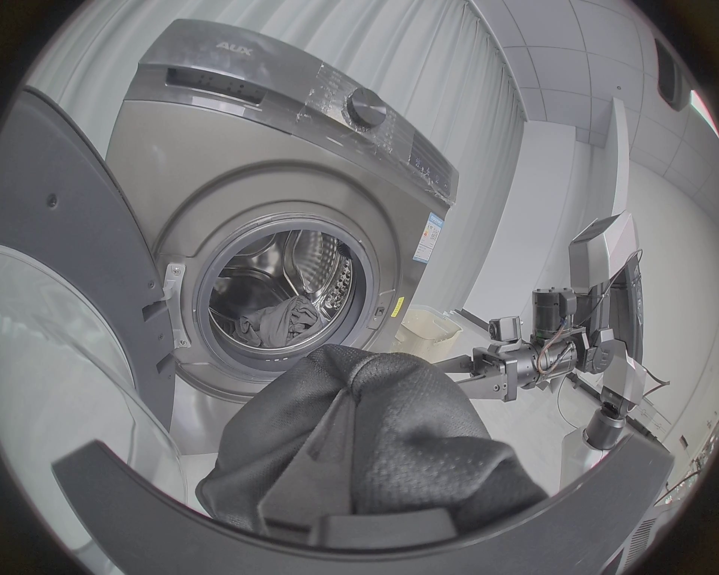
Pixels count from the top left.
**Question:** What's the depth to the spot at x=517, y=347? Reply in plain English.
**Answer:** Approximately 19.8 centimetres.

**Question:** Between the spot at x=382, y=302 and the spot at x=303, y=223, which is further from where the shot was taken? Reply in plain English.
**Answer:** The spot at x=382, y=302 is the more distant one.

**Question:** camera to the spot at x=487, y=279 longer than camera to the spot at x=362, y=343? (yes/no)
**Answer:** Yes

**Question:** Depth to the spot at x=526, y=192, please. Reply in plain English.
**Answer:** The camera is 168.3 centimetres from the spot at x=526, y=192.

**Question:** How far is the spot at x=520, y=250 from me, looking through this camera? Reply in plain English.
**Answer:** Around 183.6 centimetres.

